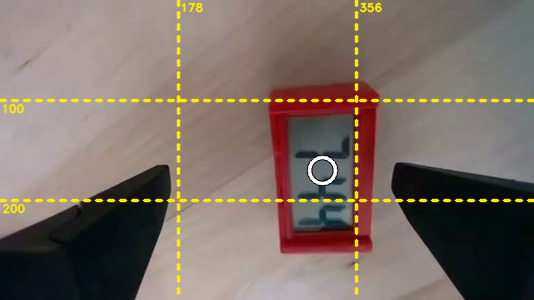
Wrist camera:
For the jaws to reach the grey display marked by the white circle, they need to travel 1.3 centimetres right, 0.2 centimetres up and 0.3 centimetres forward.
